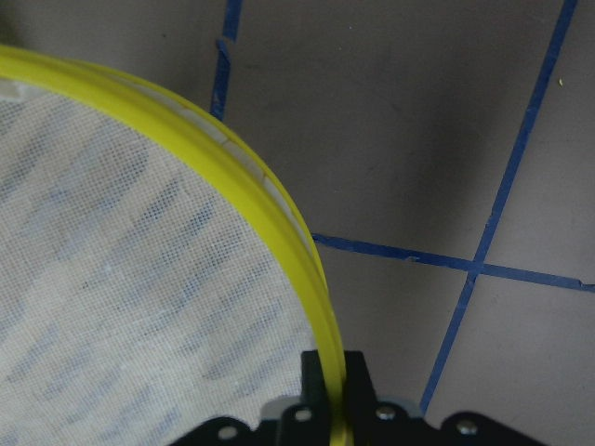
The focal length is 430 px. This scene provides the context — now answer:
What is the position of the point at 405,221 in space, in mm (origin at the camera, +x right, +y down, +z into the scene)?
(82, -1, 335)

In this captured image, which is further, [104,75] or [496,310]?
[496,310]

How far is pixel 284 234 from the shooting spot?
122mm

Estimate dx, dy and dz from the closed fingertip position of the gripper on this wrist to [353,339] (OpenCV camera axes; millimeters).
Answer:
(35, 42, 210)

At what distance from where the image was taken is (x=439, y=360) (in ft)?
1.277

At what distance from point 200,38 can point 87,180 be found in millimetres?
164

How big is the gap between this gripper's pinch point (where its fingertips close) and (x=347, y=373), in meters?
0.021

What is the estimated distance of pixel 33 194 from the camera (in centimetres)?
14.5

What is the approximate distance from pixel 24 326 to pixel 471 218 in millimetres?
301

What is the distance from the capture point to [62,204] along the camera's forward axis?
147 millimetres

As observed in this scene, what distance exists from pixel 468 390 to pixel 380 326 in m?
0.119

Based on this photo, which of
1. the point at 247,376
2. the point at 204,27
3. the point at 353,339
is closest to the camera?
the point at 247,376

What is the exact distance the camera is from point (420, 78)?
0.972 ft

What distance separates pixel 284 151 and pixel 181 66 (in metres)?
0.087

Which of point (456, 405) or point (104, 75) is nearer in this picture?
point (104, 75)

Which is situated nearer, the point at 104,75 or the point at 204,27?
the point at 104,75

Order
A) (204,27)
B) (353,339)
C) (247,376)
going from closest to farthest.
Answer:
1. (247,376)
2. (204,27)
3. (353,339)

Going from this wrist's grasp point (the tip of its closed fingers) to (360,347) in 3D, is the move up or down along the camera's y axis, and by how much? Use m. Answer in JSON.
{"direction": "down", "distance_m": 0.051}

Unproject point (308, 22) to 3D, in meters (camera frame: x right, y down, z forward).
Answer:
(0.006, -0.128, 0.276)

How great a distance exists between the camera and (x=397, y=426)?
10.9cm

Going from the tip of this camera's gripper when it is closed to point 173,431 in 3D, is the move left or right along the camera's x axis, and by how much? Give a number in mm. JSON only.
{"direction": "left", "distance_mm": 63}

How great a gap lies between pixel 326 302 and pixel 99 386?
0.101 m

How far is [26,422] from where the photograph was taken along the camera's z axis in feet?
0.562

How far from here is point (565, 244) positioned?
358 millimetres

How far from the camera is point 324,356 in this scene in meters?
0.132

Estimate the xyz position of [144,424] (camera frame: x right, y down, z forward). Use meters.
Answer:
(-0.062, 0.081, 0.174)

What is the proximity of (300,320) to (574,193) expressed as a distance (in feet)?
0.951
